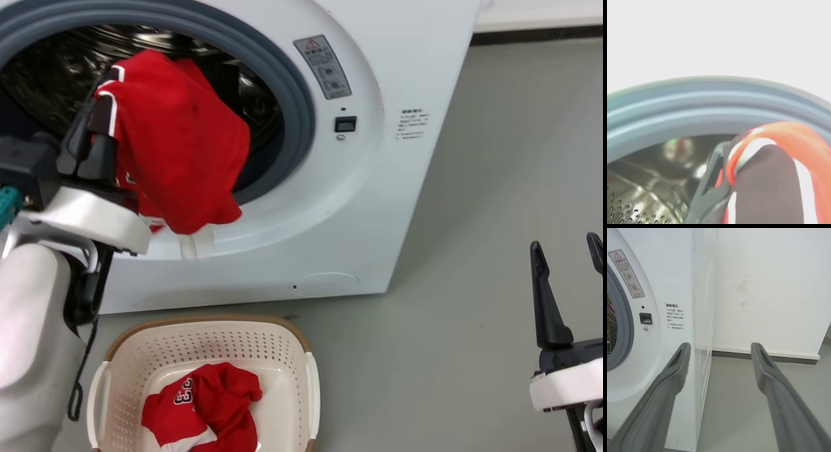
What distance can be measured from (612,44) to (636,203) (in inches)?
19.56

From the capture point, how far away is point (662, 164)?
574mm

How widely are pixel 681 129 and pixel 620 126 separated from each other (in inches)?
1.29

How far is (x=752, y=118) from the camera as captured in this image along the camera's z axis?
17.2 centimetres

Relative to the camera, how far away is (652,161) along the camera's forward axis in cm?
56.7

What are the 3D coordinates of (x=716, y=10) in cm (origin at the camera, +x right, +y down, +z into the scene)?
(-0.1, -5.3, 15.7)

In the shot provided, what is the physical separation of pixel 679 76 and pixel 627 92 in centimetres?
2.9

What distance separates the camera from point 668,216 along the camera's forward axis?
60.1 cm

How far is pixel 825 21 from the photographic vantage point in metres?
0.168

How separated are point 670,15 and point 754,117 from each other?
7.1 cm

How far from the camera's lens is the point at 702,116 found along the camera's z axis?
16.7 centimetres

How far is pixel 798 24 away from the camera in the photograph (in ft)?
0.545

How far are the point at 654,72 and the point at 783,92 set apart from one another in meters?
0.076

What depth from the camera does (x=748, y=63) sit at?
167mm

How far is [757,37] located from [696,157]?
43.9cm

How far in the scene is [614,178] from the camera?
56.5 cm

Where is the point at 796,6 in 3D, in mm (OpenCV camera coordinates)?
(43, -59, 163)

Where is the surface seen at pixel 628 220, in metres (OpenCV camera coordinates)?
(-0.184, 0.223, 0.591)
